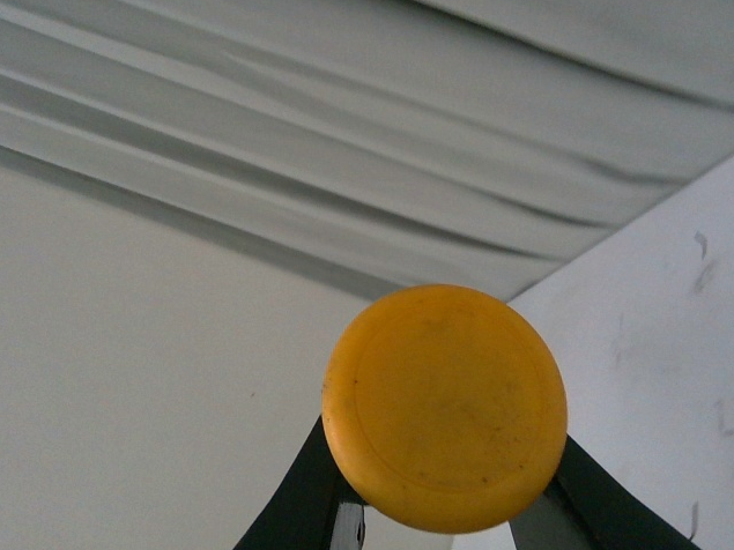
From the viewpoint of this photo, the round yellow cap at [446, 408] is 2.6 in away.
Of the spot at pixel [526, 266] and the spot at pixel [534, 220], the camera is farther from the spot at pixel [526, 266].
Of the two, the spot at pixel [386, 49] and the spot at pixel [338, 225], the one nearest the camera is the spot at pixel [386, 49].
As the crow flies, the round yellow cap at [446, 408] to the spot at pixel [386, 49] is 16.1 in.
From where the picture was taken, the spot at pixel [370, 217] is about 27.4 in away.
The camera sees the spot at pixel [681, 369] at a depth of 16.8 in.
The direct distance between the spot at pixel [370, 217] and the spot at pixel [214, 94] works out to 10.9 in.
